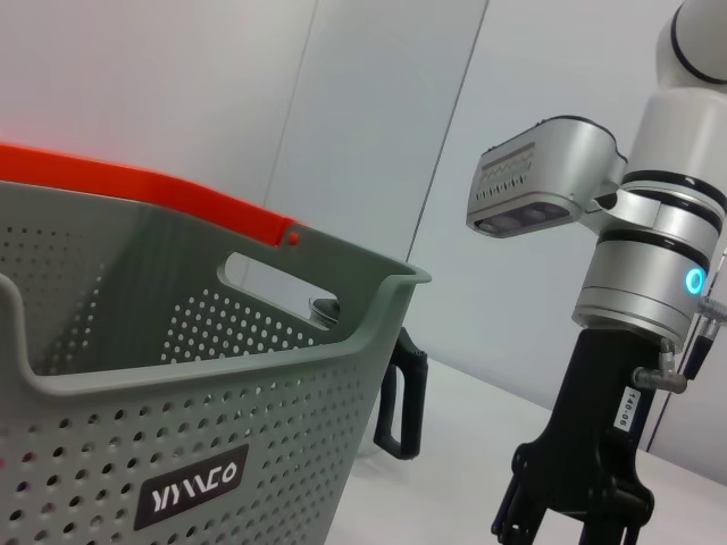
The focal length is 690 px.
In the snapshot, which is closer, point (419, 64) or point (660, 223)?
point (660, 223)

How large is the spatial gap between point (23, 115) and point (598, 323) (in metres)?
0.371

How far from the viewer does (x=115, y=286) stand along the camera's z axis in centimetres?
51.6

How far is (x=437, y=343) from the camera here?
3.246 ft

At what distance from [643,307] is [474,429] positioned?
42.1 centimetres

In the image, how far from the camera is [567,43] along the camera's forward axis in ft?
2.868

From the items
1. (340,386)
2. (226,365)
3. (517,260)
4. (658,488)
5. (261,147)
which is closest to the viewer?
(226,365)

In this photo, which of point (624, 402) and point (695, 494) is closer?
point (624, 402)

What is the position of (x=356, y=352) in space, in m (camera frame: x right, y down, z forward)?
(0.000, 0.038, 0.343)

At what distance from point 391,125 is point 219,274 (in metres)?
0.379

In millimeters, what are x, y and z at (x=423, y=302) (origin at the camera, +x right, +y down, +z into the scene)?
(96, 37, 992)

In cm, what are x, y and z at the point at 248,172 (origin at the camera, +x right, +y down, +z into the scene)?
(-9.9, -9.6, 63.6)

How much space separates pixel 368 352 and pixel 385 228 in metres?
0.545

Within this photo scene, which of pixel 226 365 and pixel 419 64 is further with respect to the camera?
pixel 419 64

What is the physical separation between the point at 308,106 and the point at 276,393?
1.399 feet

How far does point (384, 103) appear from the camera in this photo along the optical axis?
789 mm

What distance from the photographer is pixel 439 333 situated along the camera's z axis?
0.987m

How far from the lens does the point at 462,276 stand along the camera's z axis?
963mm

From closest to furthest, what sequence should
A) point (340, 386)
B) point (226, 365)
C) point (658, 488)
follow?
1. point (226, 365)
2. point (340, 386)
3. point (658, 488)

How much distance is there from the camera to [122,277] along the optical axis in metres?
0.517

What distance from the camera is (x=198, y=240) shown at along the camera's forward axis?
1.698 feet

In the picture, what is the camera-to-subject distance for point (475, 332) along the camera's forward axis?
96.5cm

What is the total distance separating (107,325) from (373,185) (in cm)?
40.3
